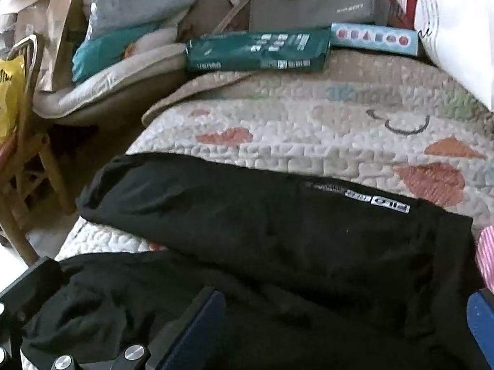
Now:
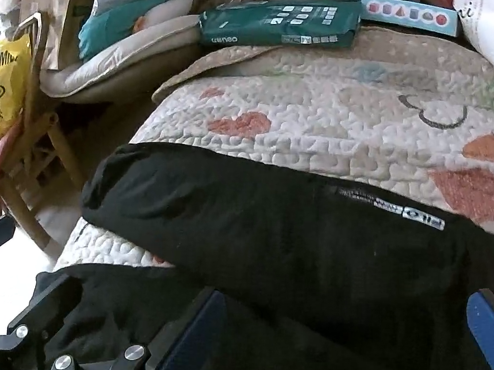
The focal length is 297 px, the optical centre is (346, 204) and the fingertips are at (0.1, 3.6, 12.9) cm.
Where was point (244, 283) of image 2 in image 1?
[232, 261]
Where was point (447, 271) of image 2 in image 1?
[414, 246]
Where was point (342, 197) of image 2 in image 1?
[317, 191]
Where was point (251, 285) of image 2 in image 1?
[239, 262]
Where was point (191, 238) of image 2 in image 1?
[184, 227]
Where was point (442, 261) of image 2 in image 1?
[409, 238]
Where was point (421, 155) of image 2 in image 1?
[386, 154]
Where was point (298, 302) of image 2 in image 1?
[281, 272]
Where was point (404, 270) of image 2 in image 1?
[374, 245]
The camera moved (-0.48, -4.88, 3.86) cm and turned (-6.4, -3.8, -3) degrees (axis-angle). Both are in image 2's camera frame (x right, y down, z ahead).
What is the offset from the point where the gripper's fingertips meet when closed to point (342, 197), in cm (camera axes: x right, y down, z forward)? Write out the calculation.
Same point in image 1: (317, 191)
Lens distortion: small
Without the rotation = (317, 191) rotated by (6.4, 3.8, 3) degrees = (338, 157)
Parallax in y = 157 - 197 = -40 px
Pixels from centre = 157 - 204 = -47 px
Depth = (focal length * move down - pixels from centre * move ahead) / parallax = (297 * (-4.88) - (-47) * 3.86) / (-40) = (-1449.36 - (-181.42)) / (-40) = -1267.94 / (-40) = 31.7 cm
Right of the camera = (x - centre x) * depth / focal length = (342 - 346) * 31.7 / 297 = -0.4 cm
Down from the camera = (y - centre y) * depth / focal length = (197 - 204) * 31.7 / 297 = -0.7 cm
Offset = (right, down, depth) - fingertips = (-0.4, -0.7, 31.7) - (0.1, 3.6, 12.9) = (-0.5, -4.3, 18.8) cm
Between the fingers? no
